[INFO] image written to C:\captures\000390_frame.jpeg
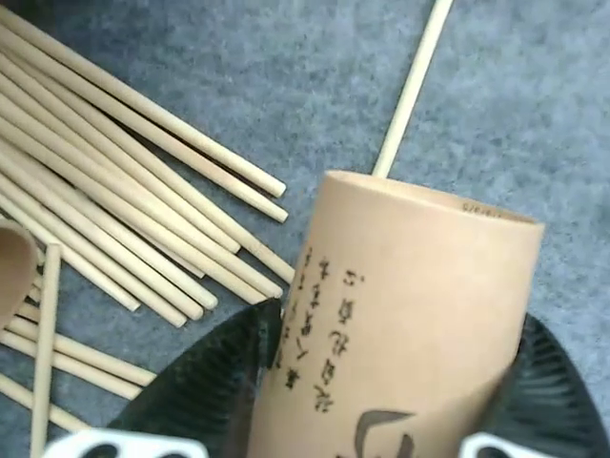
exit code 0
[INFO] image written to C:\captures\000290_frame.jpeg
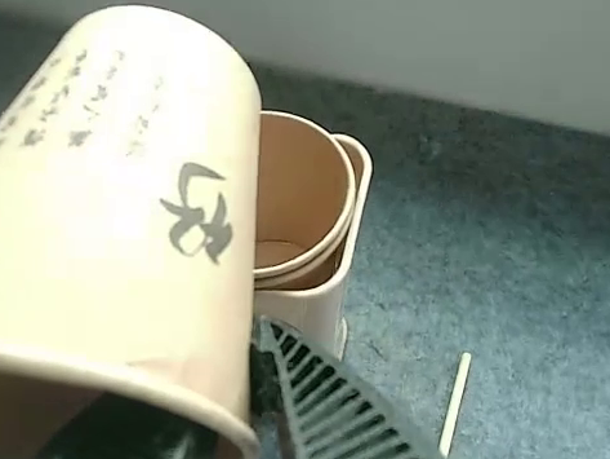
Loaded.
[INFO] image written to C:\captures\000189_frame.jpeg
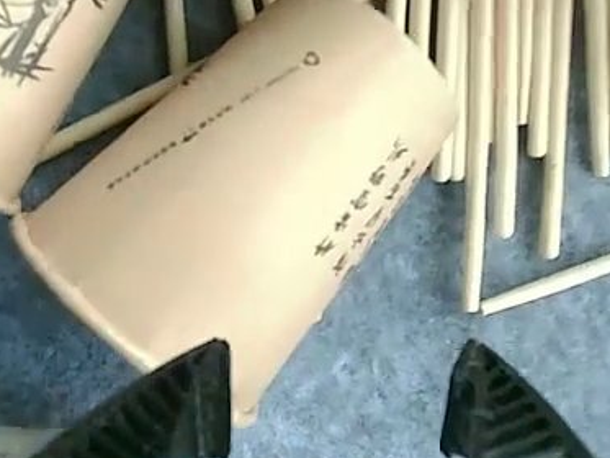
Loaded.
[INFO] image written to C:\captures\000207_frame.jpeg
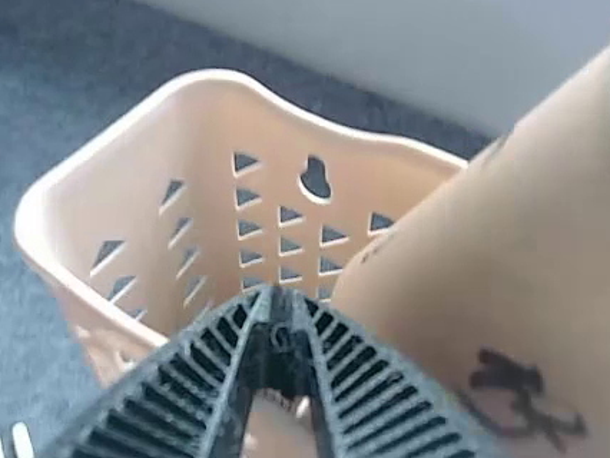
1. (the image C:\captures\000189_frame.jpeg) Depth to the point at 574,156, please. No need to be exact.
23 centimeters
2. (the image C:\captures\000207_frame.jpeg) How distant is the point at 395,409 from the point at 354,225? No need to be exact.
10 centimeters
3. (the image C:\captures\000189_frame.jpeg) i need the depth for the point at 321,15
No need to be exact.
16 centimeters
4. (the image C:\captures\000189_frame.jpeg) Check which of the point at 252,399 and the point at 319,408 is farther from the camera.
the point at 319,408
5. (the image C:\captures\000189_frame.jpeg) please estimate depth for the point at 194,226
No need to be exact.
15 centimeters
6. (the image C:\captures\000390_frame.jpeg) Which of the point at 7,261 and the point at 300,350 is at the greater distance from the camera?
the point at 7,261
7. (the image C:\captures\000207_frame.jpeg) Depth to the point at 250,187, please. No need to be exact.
20 centimeters
